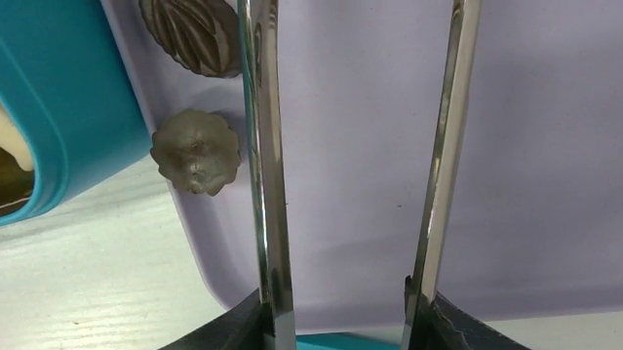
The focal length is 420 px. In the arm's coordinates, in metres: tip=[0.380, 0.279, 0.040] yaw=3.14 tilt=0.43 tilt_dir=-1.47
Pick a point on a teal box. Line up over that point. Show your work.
Teal box: at (37, 43)
Going straight down, the gripper lands at: (349, 247)
Error right in the picture ≈ -0.079 m
Error up in the picture ≈ 0.078 m
Picture right, in the arm's axes = (cos(yaw), sin(yaw)) = (cos(3.14), sin(3.14)) = (-1.000, 0.002)
Picture up, in the arm's axes = (-sin(yaw), cos(yaw)) = (-0.002, -1.000)
Move = error right × picture right + error up × picture up = -0.079 × (-1.000, 0.002) + 0.078 × (-0.002, -1.000) = (0.079, -0.078) m
New position = tip + move = (0.380, 0.279) + (0.079, -0.078) = (0.459, 0.201) m
Distance to move = √(0.079² + (-0.078)²) = 0.111 m
Lined up before the move (within 0.02 m)? 0.111 ≥ 0.02, so no
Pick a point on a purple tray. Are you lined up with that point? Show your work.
Purple tray: at (605, 221)
Going straight down, the gripper lands at: (349, 247)
Error right in the picture ≈ 0.098 m
Error up in the picture ≈ 0.015 m
Picture right, in the arm's axes = (cos(yaw), sin(yaw)) = (cos(3.14), sin(3.14)) = (-1.000, 0.002)
Picture up, in the arm's axes = (-sin(yaw), cos(yaw)) = (-0.002, -1.000)
Move = error right × picture right + error up × picture up = 0.098 × (-1.000, 0.002) + 0.015 × (-0.002, -1.000) = (-0.098, -0.015) m
New position = tip + move = (0.380, 0.279) + (-0.098, -0.015) = (0.282, 0.264) m
Distance to move = √((-0.098)² + (-0.015)²) = 0.099 m
Lined up (within 0.02 m)? 0.099 ≥ 0.02, so no
